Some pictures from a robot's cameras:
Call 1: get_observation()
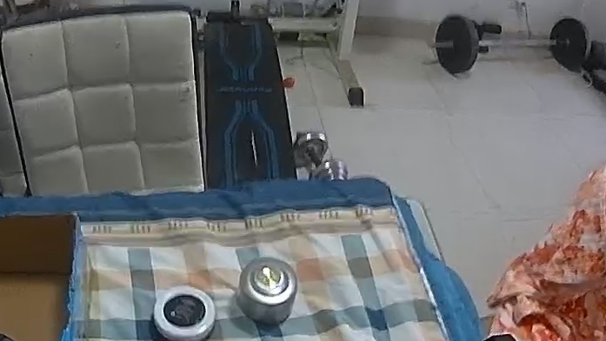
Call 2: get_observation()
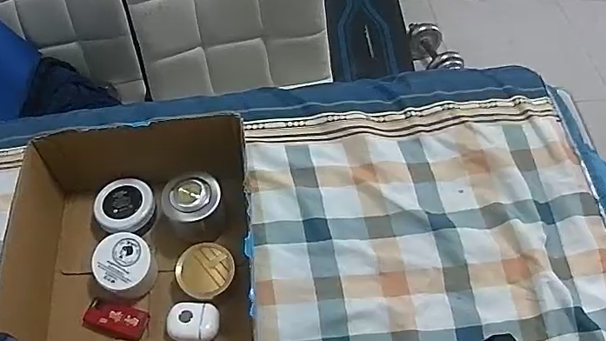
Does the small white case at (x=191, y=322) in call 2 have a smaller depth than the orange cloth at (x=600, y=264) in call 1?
yes

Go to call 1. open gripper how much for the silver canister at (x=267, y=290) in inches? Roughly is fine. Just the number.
3

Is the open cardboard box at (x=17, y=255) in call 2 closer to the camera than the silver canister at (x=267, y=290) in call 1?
yes

